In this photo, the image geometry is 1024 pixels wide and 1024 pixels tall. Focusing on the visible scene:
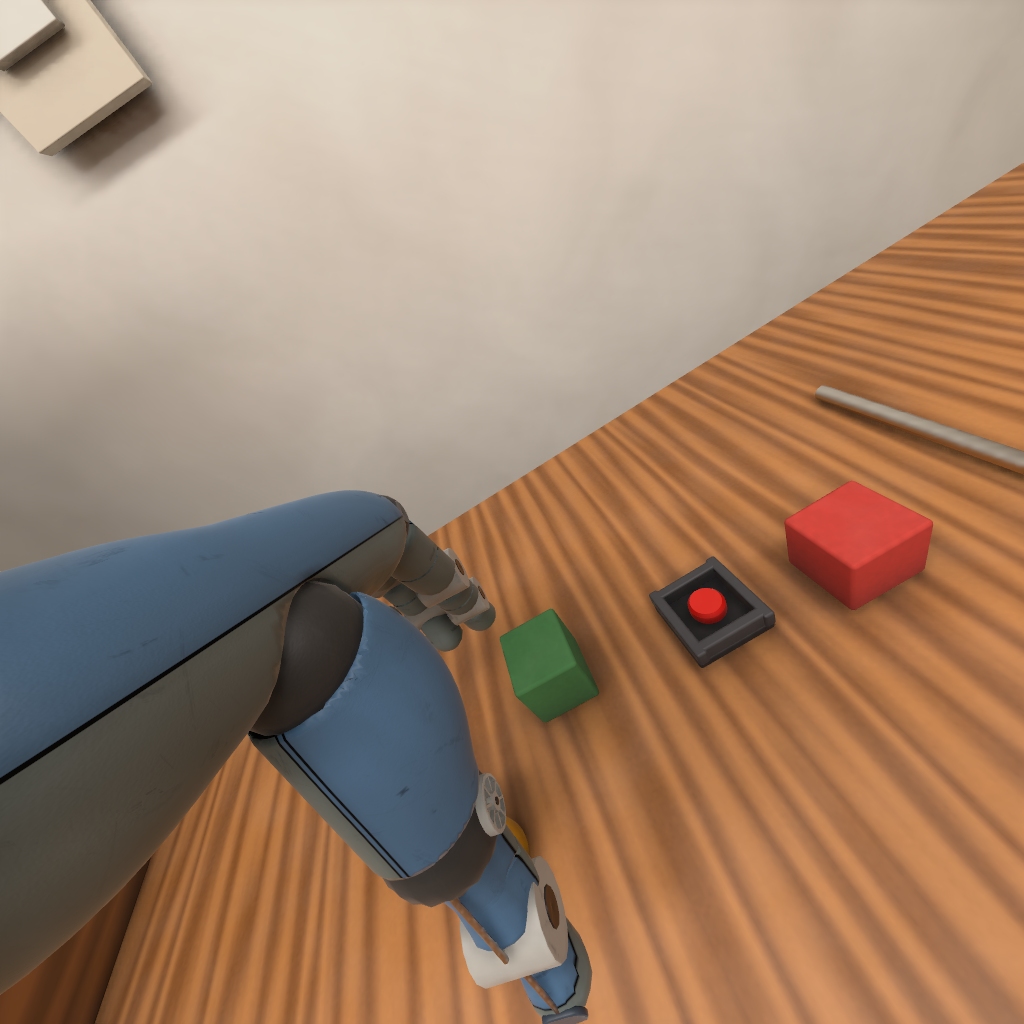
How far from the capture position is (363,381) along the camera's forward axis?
2.972 feet

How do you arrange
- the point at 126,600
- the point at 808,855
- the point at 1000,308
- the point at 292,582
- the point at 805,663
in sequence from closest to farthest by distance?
the point at 126,600 < the point at 292,582 < the point at 808,855 < the point at 805,663 < the point at 1000,308

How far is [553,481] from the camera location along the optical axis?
0.540m

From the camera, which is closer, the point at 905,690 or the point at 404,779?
the point at 404,779

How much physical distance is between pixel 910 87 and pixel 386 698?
4.923 ft

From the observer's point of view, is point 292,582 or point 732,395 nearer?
point 292,582

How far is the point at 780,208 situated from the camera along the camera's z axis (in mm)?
958

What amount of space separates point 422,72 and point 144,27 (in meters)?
0.375

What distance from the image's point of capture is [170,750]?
6.8cm

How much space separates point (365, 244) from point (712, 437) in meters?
0.708

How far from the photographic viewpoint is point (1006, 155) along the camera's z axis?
1.041 meters

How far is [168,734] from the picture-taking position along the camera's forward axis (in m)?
0.068

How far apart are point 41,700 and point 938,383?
0.558 meters

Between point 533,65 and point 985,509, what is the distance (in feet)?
2.968

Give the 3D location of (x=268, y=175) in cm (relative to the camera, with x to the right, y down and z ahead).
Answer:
(-39.6, -54.7, 70.0)

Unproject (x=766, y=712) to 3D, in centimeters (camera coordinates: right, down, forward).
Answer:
(16.0, 12.6, 27.1)

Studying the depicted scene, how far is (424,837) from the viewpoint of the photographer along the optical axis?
0.115 m

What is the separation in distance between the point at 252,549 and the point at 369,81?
0.909m

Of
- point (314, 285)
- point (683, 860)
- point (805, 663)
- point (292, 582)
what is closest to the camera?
point (292, 582)

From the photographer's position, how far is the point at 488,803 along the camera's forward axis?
13.3 centimetres

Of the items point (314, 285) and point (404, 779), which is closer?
point (404, 779)

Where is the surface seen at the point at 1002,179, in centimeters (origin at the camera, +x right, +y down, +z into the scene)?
(61.3, -41.5, 53.8)

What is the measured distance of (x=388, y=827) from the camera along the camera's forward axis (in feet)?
0.362
